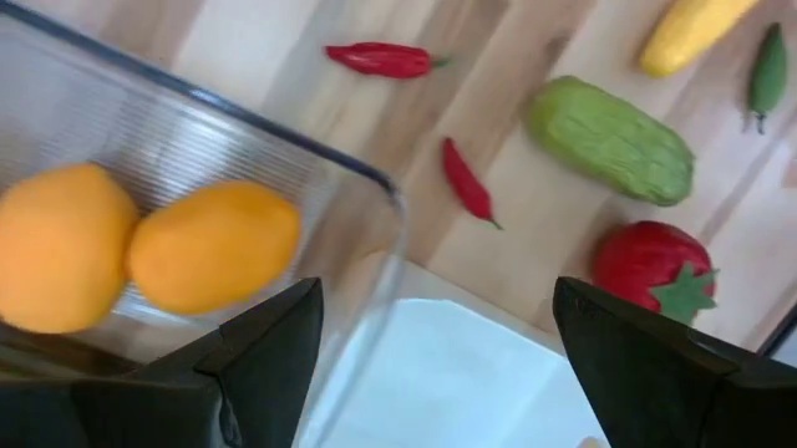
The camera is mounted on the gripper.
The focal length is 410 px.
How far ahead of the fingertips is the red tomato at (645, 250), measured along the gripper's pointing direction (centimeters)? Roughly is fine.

~12 cm.

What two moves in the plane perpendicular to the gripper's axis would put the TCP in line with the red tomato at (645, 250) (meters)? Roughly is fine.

Right 0.13 m, down 0.04 m.

